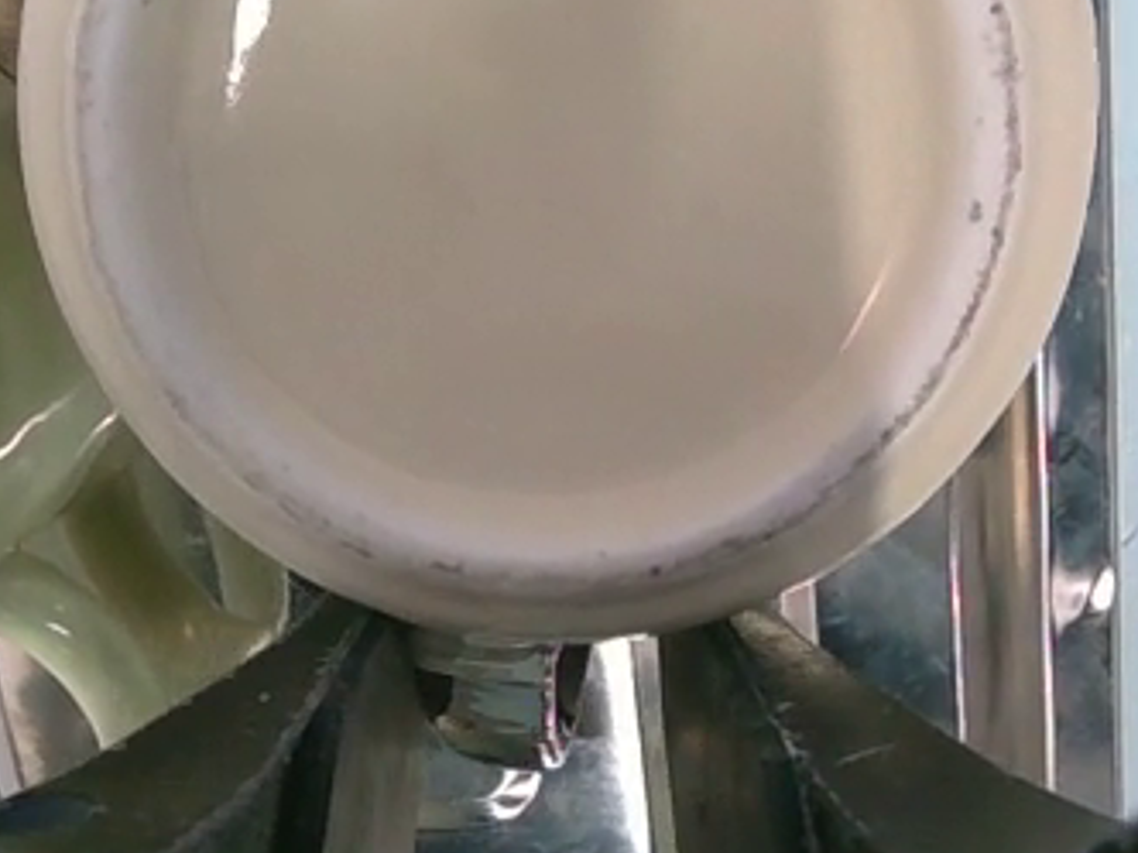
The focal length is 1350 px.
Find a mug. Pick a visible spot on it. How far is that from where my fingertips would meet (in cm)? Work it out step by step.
Where the fingertips would meet: pixel (542, 566), depth ≈ 14.9 cm
Mug: pixel (557, 25), depth ≈ 9.8 cm
Ahead = object depth - fingertip depth = 9.8 - 14.9 = -5.1 cm
Right of the fingertips ≈ 0.1 cm
Down from the fingertips ≈ -4.5 cm
Distance = sqrt(ahead^2 + right^2 + down^2) = sqrt((-5.1)^2 + 0.1^2 + (-4.5)^2) = 6.8 cm
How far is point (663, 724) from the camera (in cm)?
10.2
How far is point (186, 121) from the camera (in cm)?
10.1
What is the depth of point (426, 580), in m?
0.105
